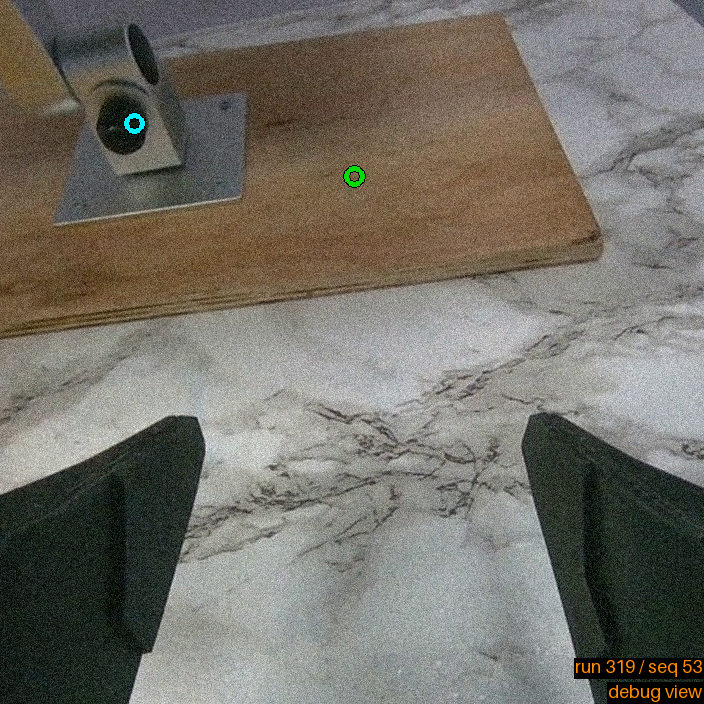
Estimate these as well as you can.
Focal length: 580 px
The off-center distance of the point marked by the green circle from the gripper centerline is 0.01 m left.
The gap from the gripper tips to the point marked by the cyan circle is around 0.21 m.
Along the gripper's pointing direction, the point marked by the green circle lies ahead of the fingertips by 0.19 m.
